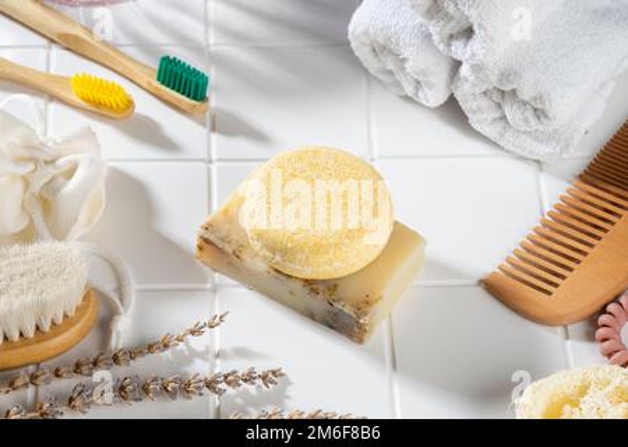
The range from the camera to the point at (299, 324) is 29.6 inches.
From the viewpoint of this photo, the yellow sponge @ (317, 213) is 28.3 inches away.
From the look of it, the point at (288, 83) is 32.6 inches from the camera.
Relative to the camera, the brush bristle @ (101, 92) sits at a depth of 31.6 inches.
Measured from the camera, the point at (91, 49) is 32.5 inches away.
Relative to the camera, the handmade soap bar @ (314, 296) sits at a depth of 28.9 inches.
The point at (564, 130) has a depth from the camera of 31.4 inches.
